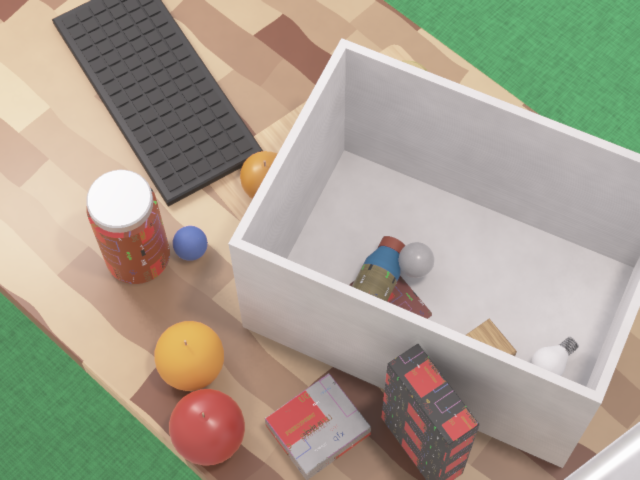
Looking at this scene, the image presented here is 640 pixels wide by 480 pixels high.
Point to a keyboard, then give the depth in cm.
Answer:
(158, 93), 156.2 cm

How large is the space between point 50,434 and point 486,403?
1.237 m

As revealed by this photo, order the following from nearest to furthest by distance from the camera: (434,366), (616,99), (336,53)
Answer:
1. (434,366)
2. (336,53)
3. (616,99)

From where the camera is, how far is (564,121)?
261.4 cm

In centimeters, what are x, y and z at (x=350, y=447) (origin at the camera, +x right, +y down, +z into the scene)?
(3.2, 22.1, 138.4)

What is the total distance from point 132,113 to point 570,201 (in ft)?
1.728

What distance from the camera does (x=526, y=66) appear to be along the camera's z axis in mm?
2670

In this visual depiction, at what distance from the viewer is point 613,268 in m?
1.474

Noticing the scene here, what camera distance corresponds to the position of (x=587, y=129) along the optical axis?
2.605 meters

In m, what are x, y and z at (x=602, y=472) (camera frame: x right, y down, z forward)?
(0.209, 0.172, 0.959)

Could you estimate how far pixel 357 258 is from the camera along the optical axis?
4.863 feet

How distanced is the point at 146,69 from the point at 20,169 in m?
0.194

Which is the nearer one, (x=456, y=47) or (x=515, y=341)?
(x=515, y=341)

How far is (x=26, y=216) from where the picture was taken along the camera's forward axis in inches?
59.56

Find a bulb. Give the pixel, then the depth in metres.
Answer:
(555, 356), 1.392 metres

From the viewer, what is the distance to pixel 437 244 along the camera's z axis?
4.885 ft

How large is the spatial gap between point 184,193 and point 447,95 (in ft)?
1.146

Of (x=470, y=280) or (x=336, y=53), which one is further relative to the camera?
(x=470, y=280)

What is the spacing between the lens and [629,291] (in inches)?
52.72
